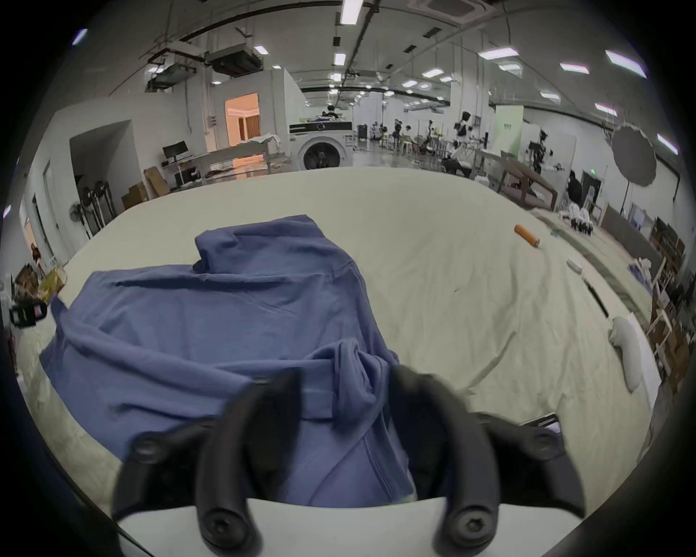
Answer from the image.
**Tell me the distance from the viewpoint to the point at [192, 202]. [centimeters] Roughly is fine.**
roughly 57 cm

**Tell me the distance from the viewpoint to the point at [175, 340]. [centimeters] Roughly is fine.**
roughly 17 cm

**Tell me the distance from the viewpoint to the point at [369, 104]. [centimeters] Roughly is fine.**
roughly 562 cm

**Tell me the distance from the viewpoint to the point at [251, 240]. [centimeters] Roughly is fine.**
roughly 27 cm

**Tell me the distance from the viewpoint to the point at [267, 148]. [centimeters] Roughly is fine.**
roughly 156 cm

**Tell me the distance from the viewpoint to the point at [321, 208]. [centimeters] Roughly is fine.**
roughly 43 cm

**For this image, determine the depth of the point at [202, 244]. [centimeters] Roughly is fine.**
roughly 22 cm

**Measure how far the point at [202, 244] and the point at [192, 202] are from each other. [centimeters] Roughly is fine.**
roughly 55 cm

